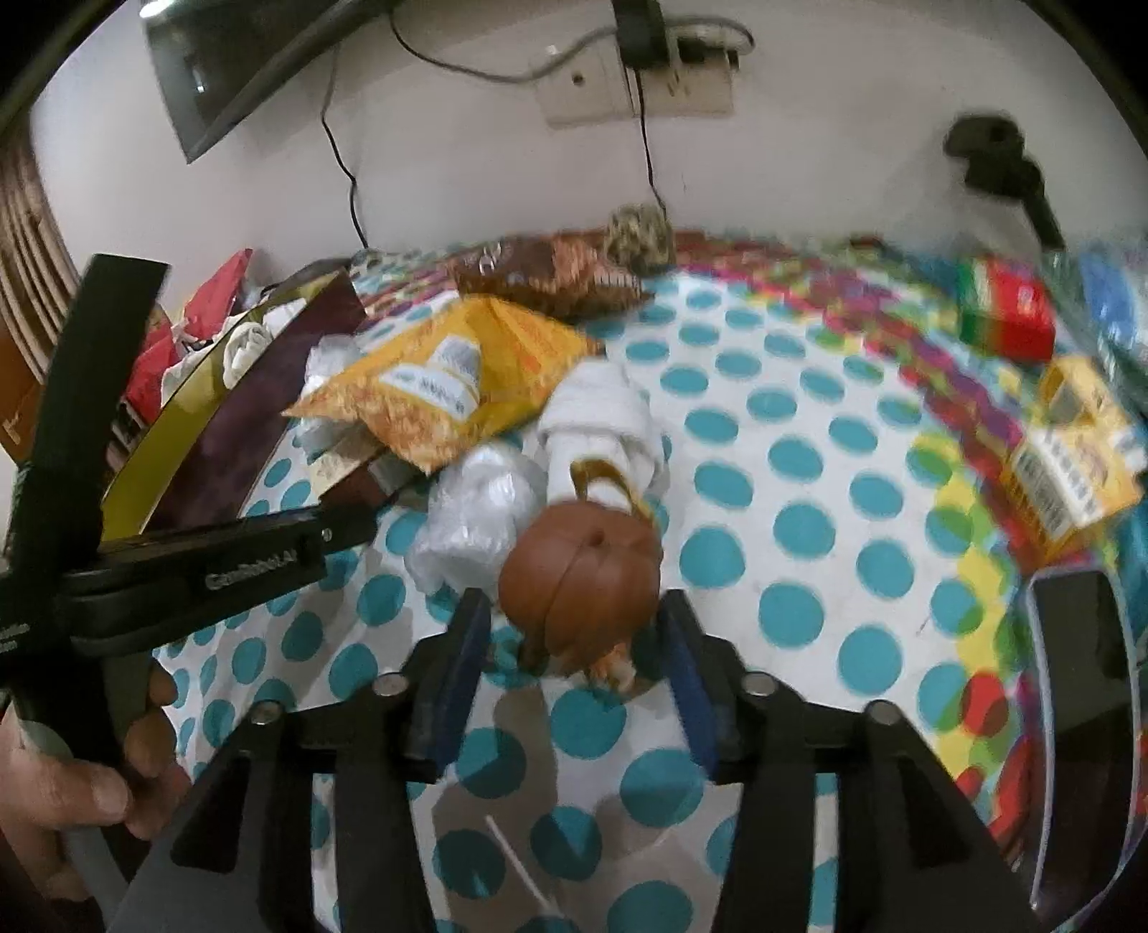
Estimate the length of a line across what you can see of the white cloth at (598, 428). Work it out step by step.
Physical span: about 4.1 cm
Edge pixels: (538, 437), (653, 421)
Apparent span = sqrt((653 - 538)^2 + (437 - 421)^2) = 116 px
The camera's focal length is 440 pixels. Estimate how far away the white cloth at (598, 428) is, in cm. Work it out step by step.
Distance = focal length * physical span / apparent span = 440 * 4.1 / 116 = 15.6 cm
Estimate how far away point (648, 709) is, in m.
0.12
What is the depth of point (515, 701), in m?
0.13
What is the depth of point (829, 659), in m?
0.11
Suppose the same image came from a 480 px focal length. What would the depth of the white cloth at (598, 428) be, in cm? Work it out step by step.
Distance = focal length * physical span / apparent span = 480 * 4.1 / 116 = 17.0 cm
